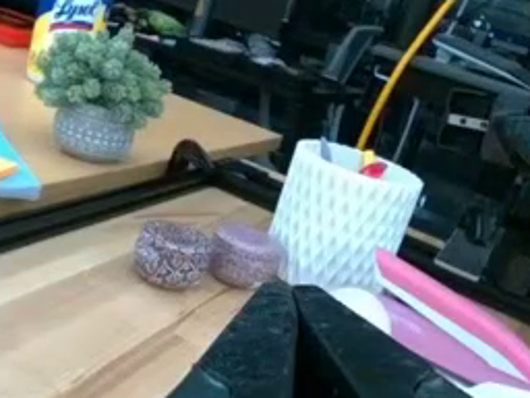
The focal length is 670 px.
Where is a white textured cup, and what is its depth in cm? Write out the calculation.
Location: (344, 210)
Edges: (280, 201), (399, 241)
Size in pixels = sqrt((399 - 280)^2 + (241 - 201)^2) = 126 px
Real size ≈ 11.4 cm
Depth = focal length * real size / size in pixels = 670 * 11.4 / 126 = 60.6 cm
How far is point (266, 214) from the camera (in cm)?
80.6
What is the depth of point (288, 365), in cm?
7.6
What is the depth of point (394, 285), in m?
0.51
